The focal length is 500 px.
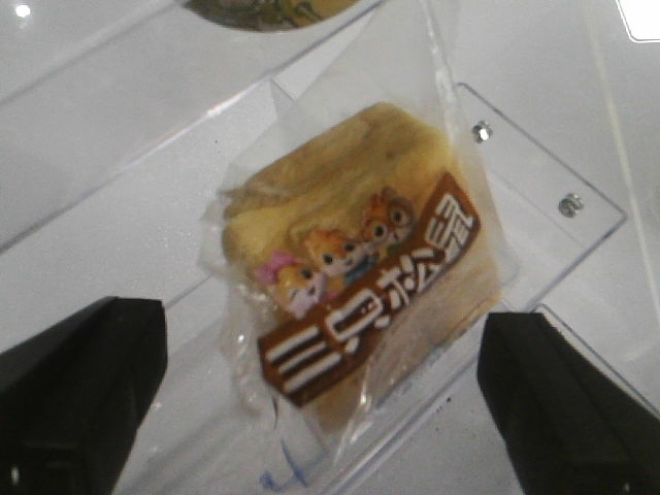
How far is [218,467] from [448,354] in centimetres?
13.5

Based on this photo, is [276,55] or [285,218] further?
[276,55]

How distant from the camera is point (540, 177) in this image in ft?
1.082

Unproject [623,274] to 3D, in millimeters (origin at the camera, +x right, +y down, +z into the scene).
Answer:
(172, 29, 299)

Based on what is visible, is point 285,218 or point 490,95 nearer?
point 285,218

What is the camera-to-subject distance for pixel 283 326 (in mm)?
116

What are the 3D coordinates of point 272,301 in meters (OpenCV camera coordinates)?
(-0.014, 0.018, 0.120)

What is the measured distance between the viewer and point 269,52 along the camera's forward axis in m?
0.379

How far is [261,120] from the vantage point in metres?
0.353

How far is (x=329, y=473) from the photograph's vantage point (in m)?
0.258

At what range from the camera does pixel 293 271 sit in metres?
0.119

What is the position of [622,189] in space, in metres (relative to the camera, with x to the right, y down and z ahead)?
(0.185, -0.022, 0.324)

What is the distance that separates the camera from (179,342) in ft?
0.935

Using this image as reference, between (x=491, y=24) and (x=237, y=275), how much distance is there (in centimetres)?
33.8

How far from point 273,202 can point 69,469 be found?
0.082 meters

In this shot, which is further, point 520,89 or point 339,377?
point 520,89

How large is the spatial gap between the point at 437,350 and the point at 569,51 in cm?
31.6

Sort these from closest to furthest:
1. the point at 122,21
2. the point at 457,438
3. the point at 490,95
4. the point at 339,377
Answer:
the point at 339,377
the point at 457,438
the point at 490,95
the point at 122,21

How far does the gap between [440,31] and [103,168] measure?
10.33 inches

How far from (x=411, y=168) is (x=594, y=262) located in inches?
8.72

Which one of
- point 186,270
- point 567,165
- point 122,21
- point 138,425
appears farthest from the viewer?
point 122,21

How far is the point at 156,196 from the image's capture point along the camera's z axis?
0.326 metres

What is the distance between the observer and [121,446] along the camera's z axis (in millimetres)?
82
